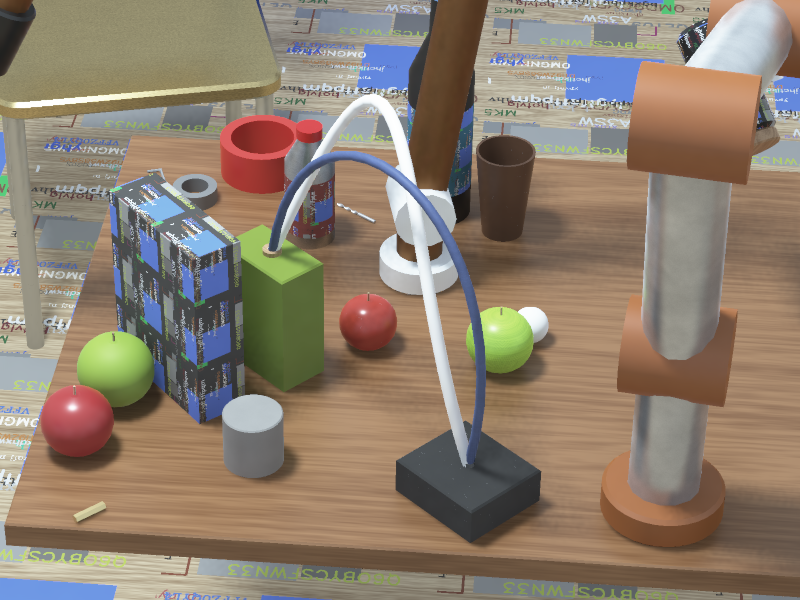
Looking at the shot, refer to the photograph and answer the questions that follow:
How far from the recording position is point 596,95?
450.0 centimetres

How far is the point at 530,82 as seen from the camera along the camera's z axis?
14.880ft

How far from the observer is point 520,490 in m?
2.351

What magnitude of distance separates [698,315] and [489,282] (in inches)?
21.72

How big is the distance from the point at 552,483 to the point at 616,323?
28.9cm

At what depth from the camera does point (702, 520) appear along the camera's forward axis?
2320 mm

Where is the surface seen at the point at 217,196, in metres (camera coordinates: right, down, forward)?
(-0.216, -0.123, 2.822)

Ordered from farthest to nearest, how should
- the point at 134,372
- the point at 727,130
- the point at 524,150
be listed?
the point at 524,150
the point at 134,372
the point at 727,130

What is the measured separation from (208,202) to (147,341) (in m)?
0.336

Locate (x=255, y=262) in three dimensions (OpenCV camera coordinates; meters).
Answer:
(-0.150, -0.039, 2.468)

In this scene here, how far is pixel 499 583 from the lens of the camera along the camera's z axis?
339.2 cm

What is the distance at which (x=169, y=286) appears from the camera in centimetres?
241.9

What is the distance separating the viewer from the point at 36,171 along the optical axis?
4.255 m

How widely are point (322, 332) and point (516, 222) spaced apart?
0.337 metres

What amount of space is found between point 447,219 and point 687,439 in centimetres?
46.0

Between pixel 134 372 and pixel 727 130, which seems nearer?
pixel 727 130

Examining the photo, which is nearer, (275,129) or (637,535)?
(637,535)

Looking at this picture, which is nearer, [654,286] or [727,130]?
[727,130]

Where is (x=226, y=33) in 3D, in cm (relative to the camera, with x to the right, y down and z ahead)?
(-27.3, -41.9, 373.9)

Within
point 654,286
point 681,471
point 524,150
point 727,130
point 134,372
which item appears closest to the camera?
point 727,130

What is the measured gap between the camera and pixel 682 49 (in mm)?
2526

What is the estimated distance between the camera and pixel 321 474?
2415mm

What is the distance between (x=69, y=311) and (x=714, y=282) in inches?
76.72
